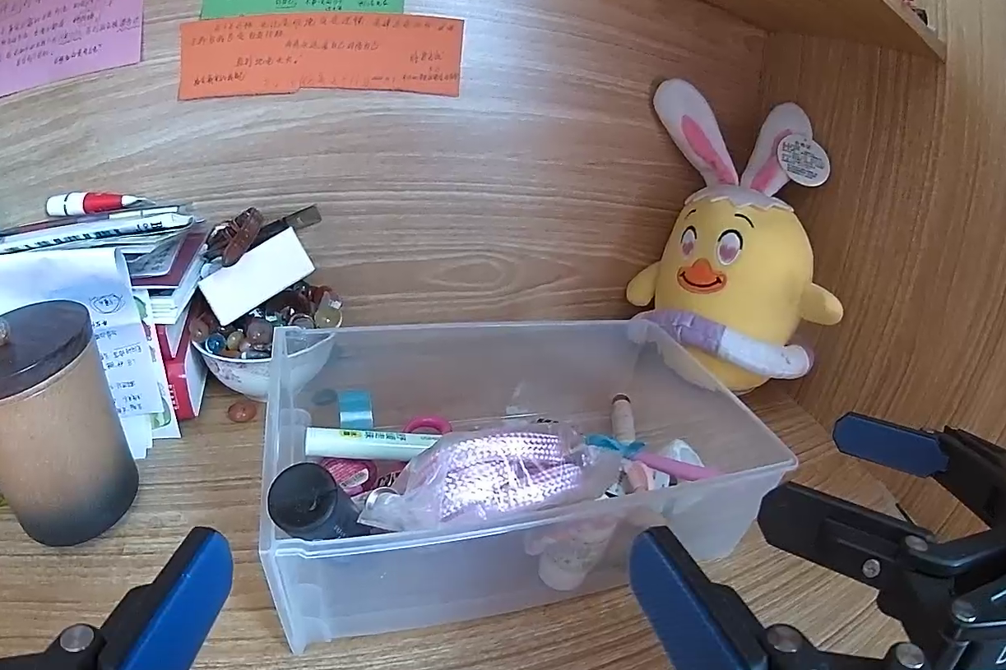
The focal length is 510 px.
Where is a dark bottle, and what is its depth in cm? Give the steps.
Location: (309, 501)
Endpoints: (280, 473), (336, 539)
Apparent size = sqrt((336 - 280)**2 + (539 - 473)**2) = 87 px
Physical size ~ 3.0 cm
Distance from the camera = focal length * physical size / apparent size = 510 * 3.0 / 87 = 17.6 cm
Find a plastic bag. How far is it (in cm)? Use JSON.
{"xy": [498, 472], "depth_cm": 16.8}
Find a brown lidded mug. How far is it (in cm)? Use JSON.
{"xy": [37, 419], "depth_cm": 18.1}
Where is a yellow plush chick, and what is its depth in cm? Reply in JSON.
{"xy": [728, 288], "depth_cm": 34.0}
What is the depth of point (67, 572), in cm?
20.9
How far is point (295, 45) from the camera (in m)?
0.29
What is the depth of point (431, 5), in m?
0.29
